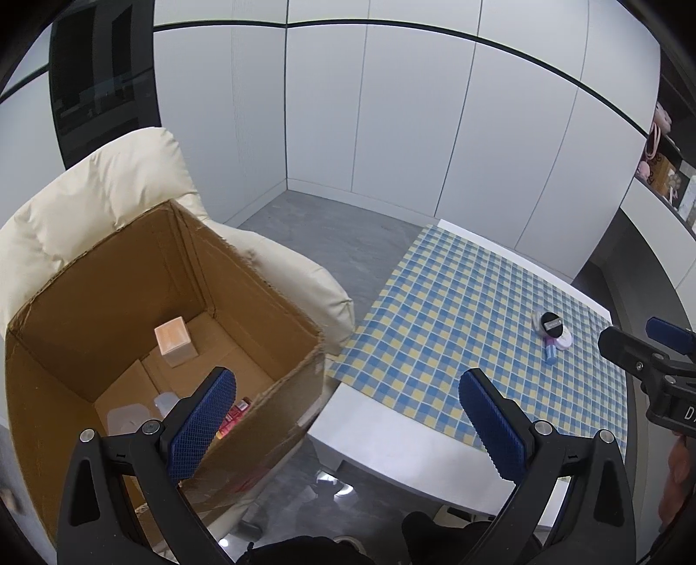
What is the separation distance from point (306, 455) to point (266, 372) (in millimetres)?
423

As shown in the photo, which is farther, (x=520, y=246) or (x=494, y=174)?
(x=520, y=246)

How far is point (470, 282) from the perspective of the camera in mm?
457

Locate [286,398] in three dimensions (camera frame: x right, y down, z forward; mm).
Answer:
(-39, 69, 163)

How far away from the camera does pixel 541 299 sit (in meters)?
0.45

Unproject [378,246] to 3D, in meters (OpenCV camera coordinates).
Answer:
(0.153, -0.222, 1.227)

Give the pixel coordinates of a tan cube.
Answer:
[174, 344]

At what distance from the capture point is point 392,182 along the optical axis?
1.26 metres

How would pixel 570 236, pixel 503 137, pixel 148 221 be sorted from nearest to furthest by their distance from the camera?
pixel 148 221
pixel 503 137
pixel 570 236

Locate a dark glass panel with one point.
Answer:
(99, 95)

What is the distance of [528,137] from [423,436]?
47.16 inches

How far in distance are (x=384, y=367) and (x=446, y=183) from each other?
1.10 meters

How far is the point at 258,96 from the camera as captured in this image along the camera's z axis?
95.2 cm

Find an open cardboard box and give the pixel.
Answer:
(279, 347)

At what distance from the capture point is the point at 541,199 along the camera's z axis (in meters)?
0.94

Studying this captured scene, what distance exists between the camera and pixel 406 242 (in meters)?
1.26

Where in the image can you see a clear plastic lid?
[127, 417]

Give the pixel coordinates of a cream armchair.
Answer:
[108, 191]

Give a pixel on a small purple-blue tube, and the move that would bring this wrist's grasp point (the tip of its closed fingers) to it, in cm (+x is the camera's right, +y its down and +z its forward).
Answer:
[550, 352], offset (34.3, 6.4, 21.4)

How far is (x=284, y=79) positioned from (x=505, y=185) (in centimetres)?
122.0

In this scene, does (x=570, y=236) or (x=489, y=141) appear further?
(x=570, y=236)

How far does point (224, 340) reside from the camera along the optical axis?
38.5 cm

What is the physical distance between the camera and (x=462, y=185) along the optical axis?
1104mm
